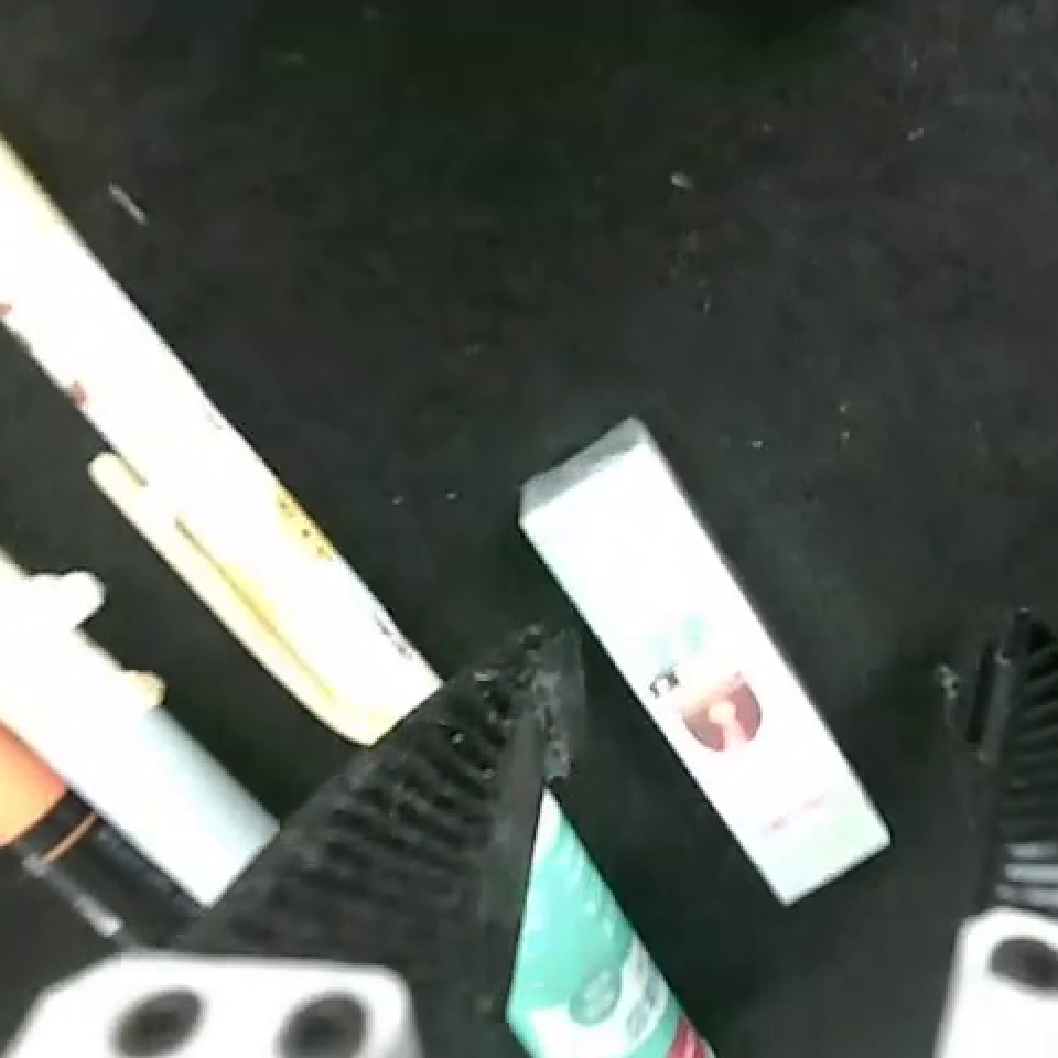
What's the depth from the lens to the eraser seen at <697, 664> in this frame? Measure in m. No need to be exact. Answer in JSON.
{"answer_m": 0.12}
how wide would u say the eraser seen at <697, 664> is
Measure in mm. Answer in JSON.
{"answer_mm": 18}
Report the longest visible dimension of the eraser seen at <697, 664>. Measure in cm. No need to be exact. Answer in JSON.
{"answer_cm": 6}
